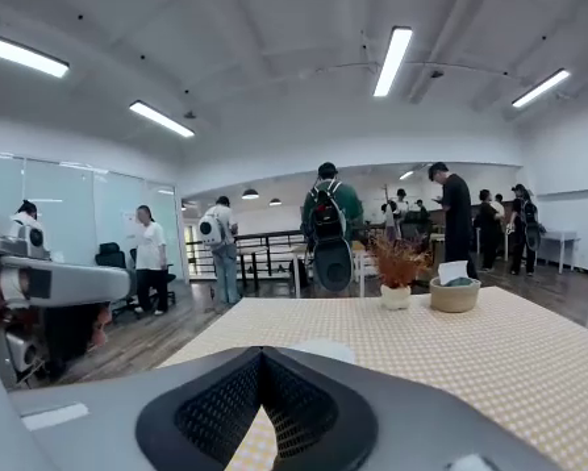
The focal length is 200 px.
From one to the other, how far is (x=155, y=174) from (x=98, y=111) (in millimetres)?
1749

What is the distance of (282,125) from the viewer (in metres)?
3.881

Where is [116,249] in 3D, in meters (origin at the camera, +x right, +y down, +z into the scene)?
(-2.795, 0.192, 2.393)

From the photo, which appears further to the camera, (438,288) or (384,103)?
(384,103)

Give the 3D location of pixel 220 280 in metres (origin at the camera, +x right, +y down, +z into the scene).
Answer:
(-1.146, 0.715, 2.907)

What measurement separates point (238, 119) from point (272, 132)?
84.1 centimetres

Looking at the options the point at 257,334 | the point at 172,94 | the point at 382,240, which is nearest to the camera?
the point at 257,334

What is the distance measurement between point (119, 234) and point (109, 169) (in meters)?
1.202

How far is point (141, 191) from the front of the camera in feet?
10.463

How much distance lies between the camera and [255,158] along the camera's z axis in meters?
4.078

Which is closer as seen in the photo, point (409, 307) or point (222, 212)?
point (409, 307)

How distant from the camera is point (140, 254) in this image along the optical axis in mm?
2343

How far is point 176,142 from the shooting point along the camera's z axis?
157.75 inches

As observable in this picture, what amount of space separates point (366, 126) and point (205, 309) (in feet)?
14.708

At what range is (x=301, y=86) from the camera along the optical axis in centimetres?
331.6

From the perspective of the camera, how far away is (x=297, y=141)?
393.7 centimetres

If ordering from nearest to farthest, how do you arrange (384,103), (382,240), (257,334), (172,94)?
(257,334), (382,240), (172,94), (384,103)

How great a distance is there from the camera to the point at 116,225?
2581 millimetres

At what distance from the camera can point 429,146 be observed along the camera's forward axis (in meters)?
3.618

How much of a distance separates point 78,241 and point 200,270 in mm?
2902

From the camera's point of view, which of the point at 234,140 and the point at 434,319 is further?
the point at 234,140

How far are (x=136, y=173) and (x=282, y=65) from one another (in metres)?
3.347

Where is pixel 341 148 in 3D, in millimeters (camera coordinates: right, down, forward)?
(987, -1768, 3880)
